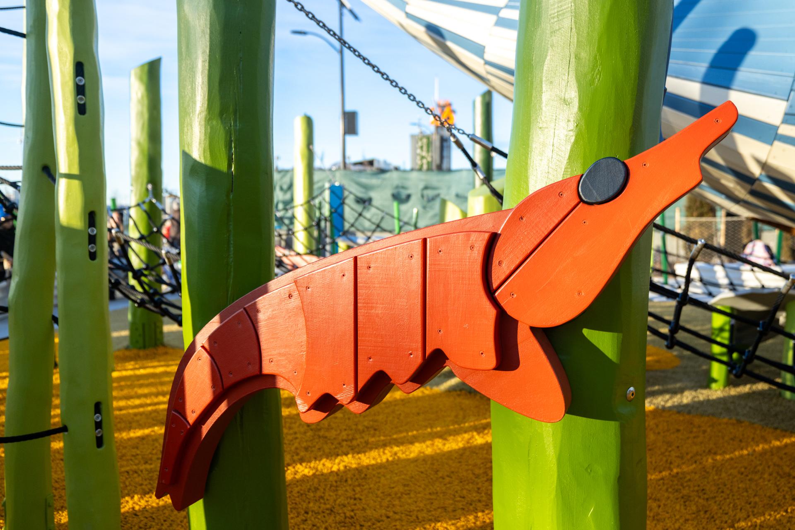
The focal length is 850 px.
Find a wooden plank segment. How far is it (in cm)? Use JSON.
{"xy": [328, 334], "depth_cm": 165.1}
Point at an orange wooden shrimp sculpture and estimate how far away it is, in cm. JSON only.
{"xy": [430, 308], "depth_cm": 156.4}
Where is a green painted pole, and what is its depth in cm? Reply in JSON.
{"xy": [144, 188], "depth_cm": 491.1}
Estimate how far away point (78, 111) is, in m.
2.019
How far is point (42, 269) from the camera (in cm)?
226.3
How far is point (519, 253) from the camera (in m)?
1.515
